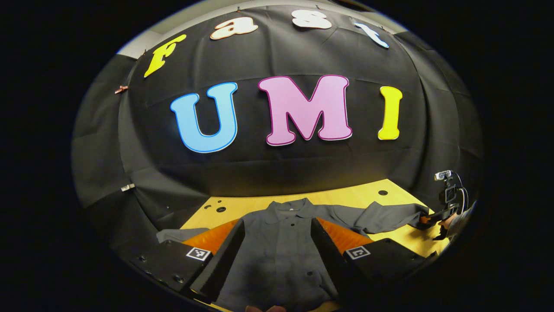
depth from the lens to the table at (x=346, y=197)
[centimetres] It's 60.2 cm away.
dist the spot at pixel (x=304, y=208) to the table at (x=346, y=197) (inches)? Around 8.9 in.
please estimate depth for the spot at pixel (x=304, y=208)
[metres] Maybe 0.582 m.
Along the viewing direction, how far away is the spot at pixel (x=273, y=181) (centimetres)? 66.2 cm.
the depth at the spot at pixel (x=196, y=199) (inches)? About 29.3 in from the camera.
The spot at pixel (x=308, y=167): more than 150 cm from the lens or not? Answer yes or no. No
